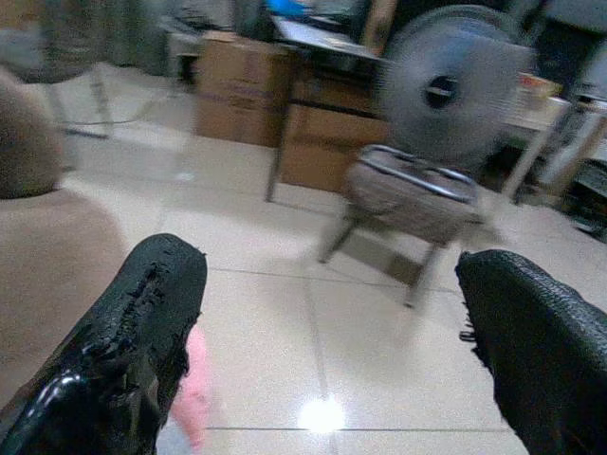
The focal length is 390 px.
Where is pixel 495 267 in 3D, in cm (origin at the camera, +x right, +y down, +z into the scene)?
(4.3, 1.0, 8.7)

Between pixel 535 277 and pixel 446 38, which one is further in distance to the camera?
pixel 446 38

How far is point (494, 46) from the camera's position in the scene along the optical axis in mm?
1059

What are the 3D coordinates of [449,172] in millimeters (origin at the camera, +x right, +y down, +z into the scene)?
(518, -186, 1368)

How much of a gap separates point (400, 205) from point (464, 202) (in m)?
0.194

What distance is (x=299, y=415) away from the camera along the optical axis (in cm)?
96.9

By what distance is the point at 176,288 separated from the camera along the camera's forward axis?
0.260 ft

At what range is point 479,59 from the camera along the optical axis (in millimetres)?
1079

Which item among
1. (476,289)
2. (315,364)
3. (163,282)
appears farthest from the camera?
(315,364)

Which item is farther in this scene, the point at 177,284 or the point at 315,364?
the point at 315,364

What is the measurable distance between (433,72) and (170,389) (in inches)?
48.12

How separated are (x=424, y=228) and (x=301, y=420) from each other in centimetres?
63.8

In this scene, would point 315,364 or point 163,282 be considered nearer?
point 163,282

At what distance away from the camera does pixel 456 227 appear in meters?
1.134

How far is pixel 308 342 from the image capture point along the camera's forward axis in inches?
45.05

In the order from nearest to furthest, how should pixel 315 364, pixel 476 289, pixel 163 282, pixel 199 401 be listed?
pixel 163 282 → pixel 476 289 → pixel 199 401 → pixel 315 364

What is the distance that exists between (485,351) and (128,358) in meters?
0.079

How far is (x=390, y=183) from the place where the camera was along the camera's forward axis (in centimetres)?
119.9

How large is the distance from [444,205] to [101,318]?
3.874 feet

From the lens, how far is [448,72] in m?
1.109

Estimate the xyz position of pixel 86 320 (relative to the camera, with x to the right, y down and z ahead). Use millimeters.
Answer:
(-35, 16, 62)

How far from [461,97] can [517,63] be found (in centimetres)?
16.8

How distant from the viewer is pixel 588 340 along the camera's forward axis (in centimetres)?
6.3
